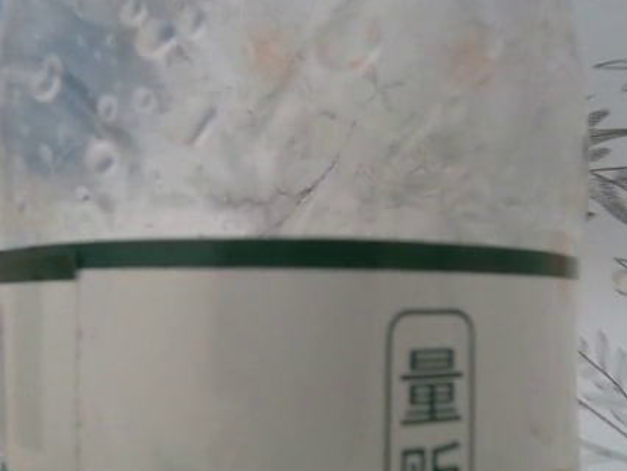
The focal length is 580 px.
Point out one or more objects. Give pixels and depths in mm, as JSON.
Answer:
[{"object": "white label", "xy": [283, 442], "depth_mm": 47}]

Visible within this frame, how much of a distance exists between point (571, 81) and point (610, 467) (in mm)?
97

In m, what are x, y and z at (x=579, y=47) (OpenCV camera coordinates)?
(0.066, -0.047, 0.151)

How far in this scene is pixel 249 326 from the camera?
0.048 meters

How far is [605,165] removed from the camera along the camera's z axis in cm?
14.9

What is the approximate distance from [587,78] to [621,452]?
0.094 metres

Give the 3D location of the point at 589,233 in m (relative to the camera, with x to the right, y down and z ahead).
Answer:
(0.069, 0.000, 0.149)

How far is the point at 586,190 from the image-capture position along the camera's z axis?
0.149 metres

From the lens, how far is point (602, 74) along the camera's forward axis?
150 mm

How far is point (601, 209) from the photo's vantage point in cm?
14.8

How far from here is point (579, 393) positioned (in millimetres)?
147

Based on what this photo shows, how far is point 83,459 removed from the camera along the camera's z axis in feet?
0.161

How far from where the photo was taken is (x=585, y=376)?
0.483 ft

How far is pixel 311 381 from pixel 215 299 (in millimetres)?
11
